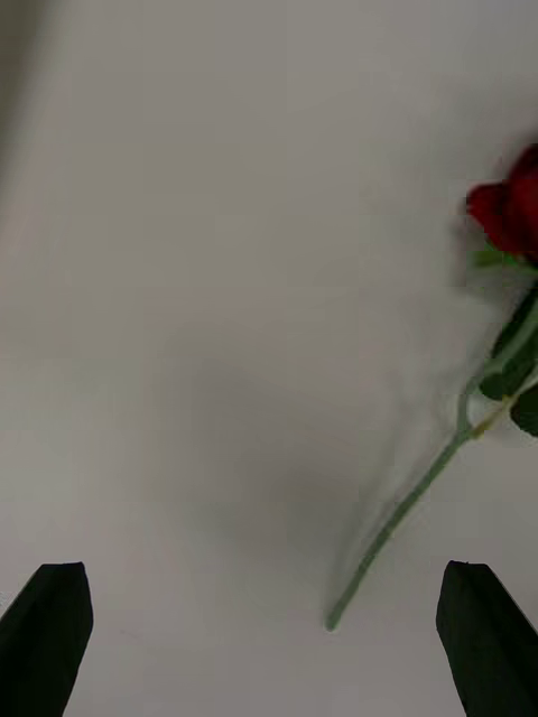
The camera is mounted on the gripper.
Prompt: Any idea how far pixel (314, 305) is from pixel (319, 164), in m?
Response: 0.063

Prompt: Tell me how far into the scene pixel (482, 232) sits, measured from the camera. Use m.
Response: 0.201

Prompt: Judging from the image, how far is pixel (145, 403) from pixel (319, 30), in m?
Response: 0.187

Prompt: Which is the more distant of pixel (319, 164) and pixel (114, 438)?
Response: pixel (114, 438)

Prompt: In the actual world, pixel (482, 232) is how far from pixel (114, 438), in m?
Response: 0.213

